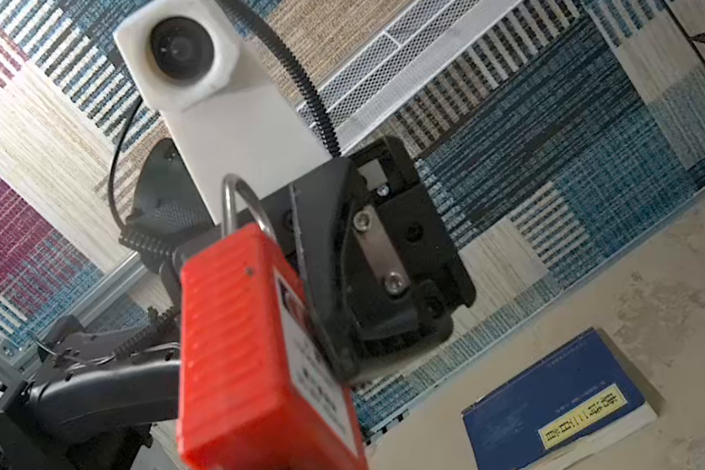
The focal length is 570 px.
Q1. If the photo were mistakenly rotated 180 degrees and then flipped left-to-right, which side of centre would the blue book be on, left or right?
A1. right

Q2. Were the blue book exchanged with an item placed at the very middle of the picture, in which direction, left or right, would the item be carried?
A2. right

